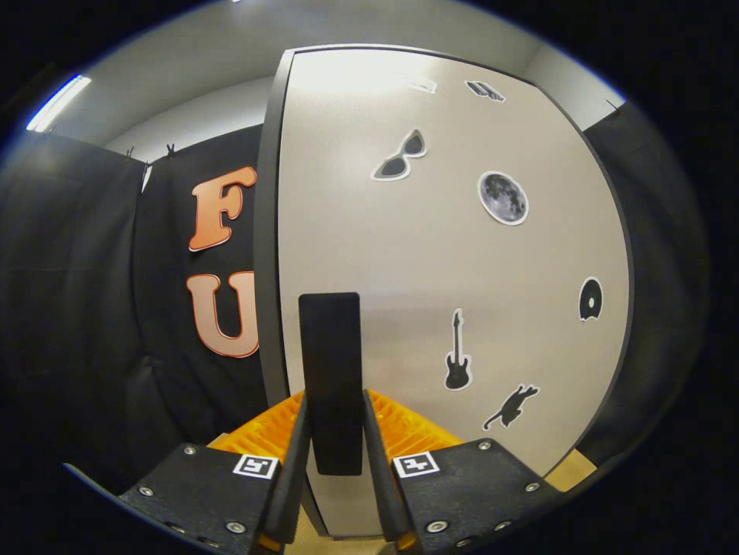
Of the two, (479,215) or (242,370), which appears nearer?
(479,215)

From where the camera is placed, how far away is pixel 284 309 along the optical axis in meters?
0.15

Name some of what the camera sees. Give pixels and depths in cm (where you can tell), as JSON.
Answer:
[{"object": "running cat", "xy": [512, 406], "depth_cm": 15.4}, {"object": "guitar", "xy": [457, 354]}, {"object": "black door handle", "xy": [330, 371], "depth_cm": 12.0}, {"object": "shoe cabinet door", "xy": [451, 254], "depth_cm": 16.2}, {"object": "round moon", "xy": [503, 198], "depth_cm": 16.4}, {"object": "strip light", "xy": [58, 102]}]

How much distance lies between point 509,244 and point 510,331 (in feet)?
0.23

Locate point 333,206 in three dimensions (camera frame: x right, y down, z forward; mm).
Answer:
(-23, -55, 161)

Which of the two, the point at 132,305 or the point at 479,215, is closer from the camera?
the point at 479,215

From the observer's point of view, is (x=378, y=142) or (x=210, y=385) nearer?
(x=378, y=142)

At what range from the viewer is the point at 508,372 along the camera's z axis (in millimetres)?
156

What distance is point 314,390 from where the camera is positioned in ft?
0.39

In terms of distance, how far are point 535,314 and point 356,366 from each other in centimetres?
13.9

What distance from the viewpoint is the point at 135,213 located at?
71.4 cm

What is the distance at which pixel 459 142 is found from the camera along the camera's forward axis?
0.17m

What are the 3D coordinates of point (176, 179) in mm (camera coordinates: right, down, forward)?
(-828, -523, 793)

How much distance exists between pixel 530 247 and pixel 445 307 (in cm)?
8.9

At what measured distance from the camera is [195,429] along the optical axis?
0.64m

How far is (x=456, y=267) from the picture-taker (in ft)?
0.53

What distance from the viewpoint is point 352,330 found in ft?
0.40

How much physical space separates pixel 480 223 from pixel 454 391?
136 millimetres
